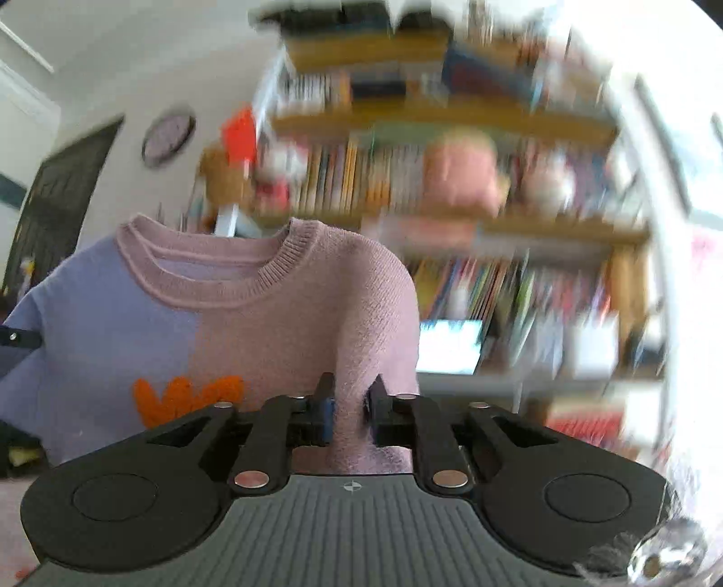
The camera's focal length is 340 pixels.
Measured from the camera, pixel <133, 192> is 121 cm away.
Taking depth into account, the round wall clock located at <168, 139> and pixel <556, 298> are 154 cm apart.
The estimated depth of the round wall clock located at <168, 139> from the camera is 122 cm.
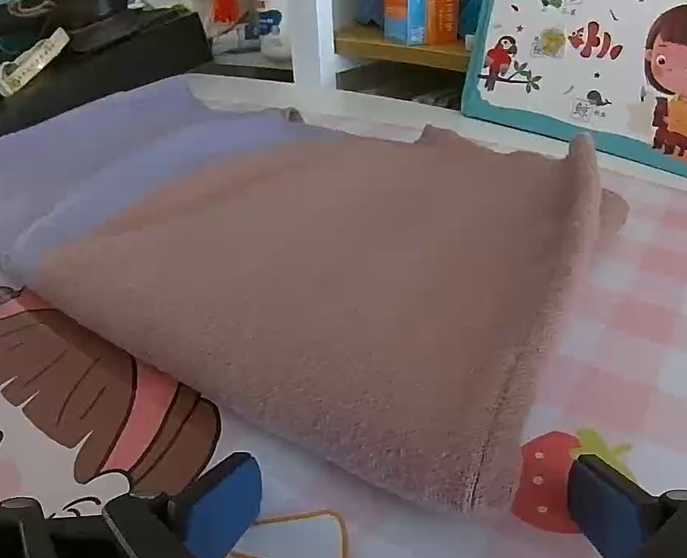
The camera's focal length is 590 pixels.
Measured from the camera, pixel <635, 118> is 35 cm away.
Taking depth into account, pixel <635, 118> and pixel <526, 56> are 9 cm apart.
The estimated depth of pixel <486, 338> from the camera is 16 cm.
